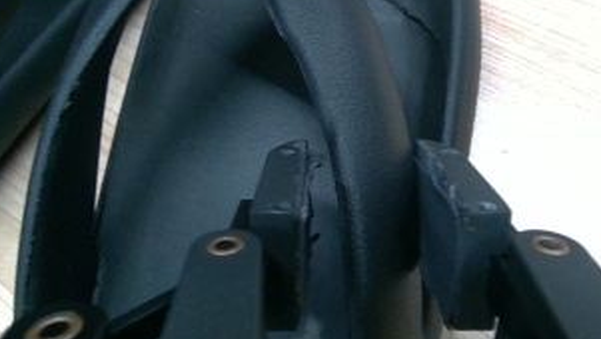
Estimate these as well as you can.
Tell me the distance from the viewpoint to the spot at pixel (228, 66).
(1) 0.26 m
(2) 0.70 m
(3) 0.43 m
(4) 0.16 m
4
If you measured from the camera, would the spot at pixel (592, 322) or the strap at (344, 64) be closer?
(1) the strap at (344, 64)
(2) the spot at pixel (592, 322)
2
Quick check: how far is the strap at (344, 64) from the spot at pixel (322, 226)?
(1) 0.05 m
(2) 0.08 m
1
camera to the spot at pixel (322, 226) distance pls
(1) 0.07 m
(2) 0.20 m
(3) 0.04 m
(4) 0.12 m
4
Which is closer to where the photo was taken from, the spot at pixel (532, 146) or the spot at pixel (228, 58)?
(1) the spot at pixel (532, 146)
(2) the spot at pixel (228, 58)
1
